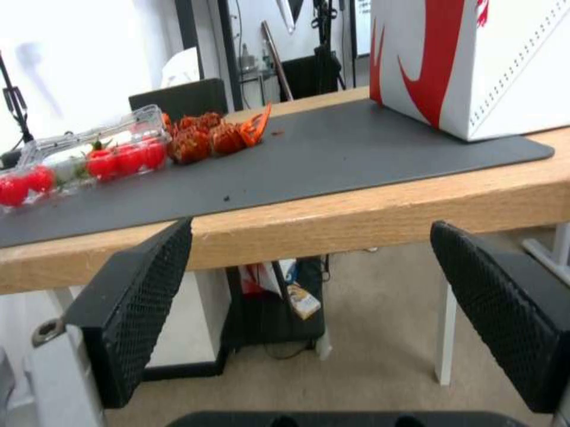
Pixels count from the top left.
Which is farther out, the surface at 307,107 or the surface at 520,336?
The surface at 307,107
Work out whether the surface at 275,66 or the surface at 519,331 is the more distant one.
The surface at 275,66
Is the surface at 469,354 out past 2 m from the camera?
No
Could you estimate how far the surface at 353,119 is from the camera?
0.407 m
